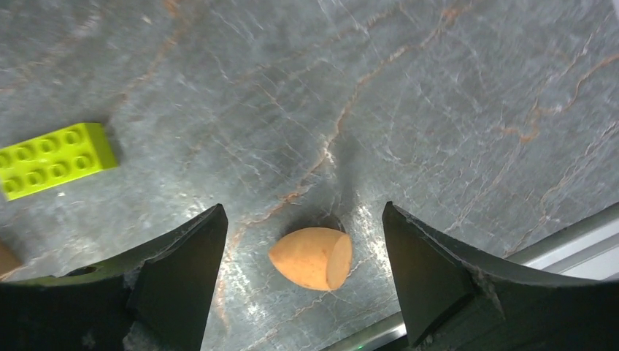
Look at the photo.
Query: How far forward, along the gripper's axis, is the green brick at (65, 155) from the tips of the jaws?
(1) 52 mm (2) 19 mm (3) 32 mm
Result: (1)
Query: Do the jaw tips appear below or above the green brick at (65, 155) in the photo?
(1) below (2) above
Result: (1)
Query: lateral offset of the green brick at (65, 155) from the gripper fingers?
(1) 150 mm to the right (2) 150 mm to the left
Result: (2)
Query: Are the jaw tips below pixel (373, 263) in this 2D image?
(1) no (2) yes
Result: (1)
